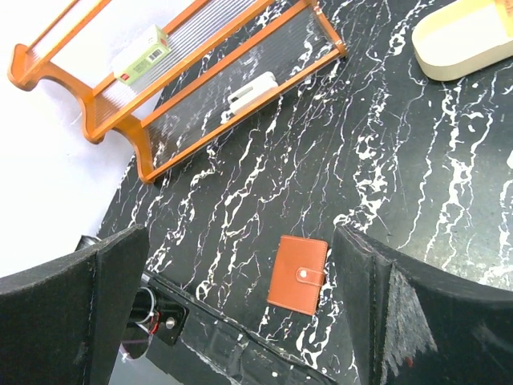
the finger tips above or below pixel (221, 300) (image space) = Above.
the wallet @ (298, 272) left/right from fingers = Right by 7 cm.
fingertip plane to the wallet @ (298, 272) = 12 cm.
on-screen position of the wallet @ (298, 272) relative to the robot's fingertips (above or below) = Below.
